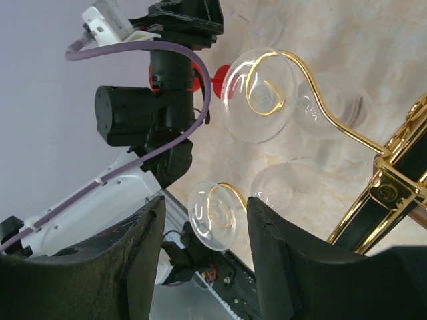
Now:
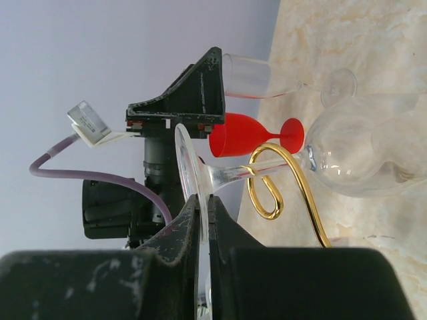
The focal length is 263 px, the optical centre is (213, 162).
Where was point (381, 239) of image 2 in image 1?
[301, 160]
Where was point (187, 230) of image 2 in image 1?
on the gripper
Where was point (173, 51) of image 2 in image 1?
out of view
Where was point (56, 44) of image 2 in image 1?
out of view
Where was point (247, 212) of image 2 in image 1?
hidden
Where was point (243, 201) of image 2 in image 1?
hidden
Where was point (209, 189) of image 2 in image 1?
moved
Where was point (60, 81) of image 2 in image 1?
out of view
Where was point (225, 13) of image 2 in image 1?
out of view
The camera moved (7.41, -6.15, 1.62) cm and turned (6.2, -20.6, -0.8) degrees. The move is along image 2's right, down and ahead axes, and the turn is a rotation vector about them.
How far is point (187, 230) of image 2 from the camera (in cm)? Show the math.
In image 1: it moves with the camera, so can't triangulate
Estimated depth ≈ 9.0 cm
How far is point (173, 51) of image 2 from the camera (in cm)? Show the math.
In image 1: out of view, so can't triangulate
Estimated depth ≈ 58.8 cm
